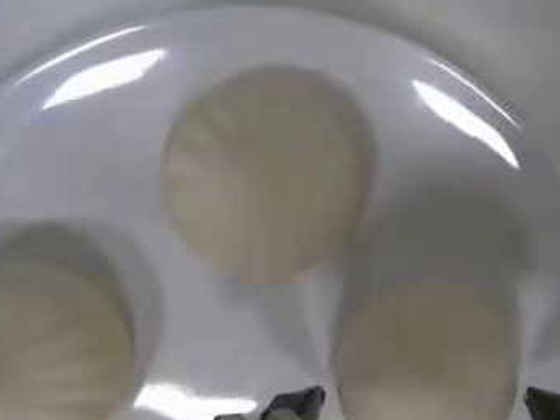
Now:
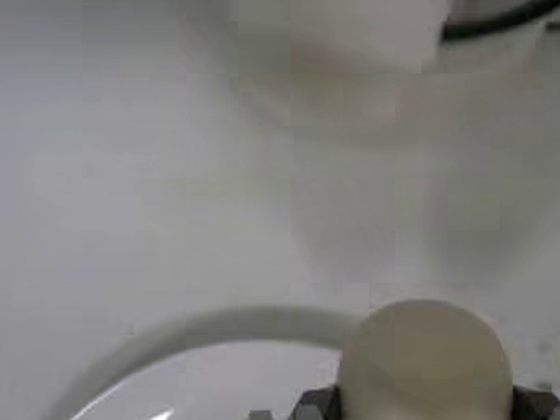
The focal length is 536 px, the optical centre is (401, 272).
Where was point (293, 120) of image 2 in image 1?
out of view
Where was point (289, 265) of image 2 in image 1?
out of view
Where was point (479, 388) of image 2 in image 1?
moved
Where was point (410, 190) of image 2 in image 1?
out of view
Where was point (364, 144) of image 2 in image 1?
out of view
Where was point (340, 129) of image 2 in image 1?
out of view
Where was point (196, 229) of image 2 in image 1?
out of view
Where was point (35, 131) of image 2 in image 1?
out of view
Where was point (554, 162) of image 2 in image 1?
out of view
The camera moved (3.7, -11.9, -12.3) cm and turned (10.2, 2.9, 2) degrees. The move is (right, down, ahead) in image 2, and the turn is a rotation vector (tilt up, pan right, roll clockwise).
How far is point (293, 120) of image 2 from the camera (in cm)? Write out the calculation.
Match in image 1: out of view, so can't triangulate
Depth ≈ 41.6 cm
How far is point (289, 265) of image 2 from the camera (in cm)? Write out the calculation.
Match in image 1: out of view, so can't triangulate
Depth ≈ 39.7 cm
